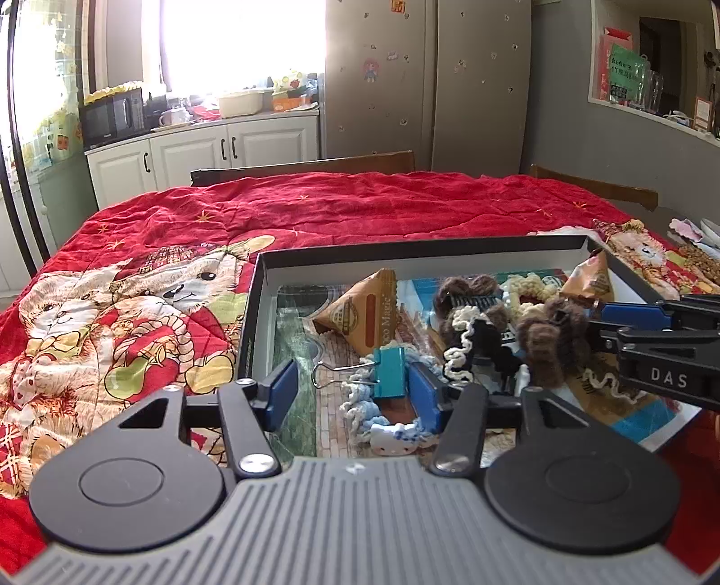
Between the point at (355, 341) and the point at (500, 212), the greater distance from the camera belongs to the point at (500, 212).
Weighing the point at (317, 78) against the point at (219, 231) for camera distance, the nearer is the point at (219, 231).
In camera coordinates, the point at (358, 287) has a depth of 7.7 inches.
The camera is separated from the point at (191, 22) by 55.4 inches.
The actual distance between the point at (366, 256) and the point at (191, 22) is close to 88.3 inches.
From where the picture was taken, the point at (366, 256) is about 10.1 inches away.
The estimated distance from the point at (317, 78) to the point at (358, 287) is 71.7 inches.
